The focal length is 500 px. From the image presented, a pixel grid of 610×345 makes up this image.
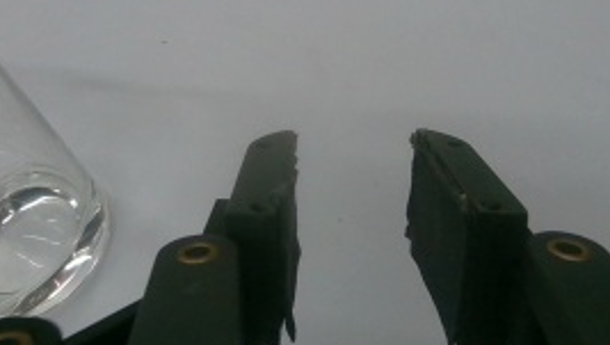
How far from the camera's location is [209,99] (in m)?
0.226

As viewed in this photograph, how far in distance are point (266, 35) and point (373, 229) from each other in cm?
11.8

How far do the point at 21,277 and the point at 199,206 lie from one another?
0.223 feet

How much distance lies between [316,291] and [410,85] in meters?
0.096

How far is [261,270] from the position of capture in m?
0.078

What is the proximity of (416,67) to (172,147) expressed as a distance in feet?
0.367

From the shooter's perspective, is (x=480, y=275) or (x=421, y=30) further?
(x=421, y=30)

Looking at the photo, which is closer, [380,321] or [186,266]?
[186,266]

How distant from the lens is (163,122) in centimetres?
22.3

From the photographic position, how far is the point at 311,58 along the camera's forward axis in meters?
0.229

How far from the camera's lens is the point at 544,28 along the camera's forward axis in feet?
0.703

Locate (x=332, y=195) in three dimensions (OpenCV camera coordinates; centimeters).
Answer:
(1.0, 0.8, 18.7)

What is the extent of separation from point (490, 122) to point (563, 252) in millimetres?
133

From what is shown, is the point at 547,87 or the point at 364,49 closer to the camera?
the point at 547,87

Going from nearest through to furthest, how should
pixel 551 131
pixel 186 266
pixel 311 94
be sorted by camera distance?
pixel 186 266, pixel 551 131, pixel 311 94

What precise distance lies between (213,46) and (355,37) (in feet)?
0.233

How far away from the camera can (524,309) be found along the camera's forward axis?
70 mm

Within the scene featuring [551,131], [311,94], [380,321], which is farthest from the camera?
[311,94]

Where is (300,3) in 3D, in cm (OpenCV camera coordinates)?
(-0.2, -8.8, 25.2)

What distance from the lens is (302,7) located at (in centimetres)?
25.0

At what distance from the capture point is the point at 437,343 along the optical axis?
6.01 inches

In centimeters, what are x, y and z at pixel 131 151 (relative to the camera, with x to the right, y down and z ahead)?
(-7.6, -0.9, 21.7)

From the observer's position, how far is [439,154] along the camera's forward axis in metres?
0.090
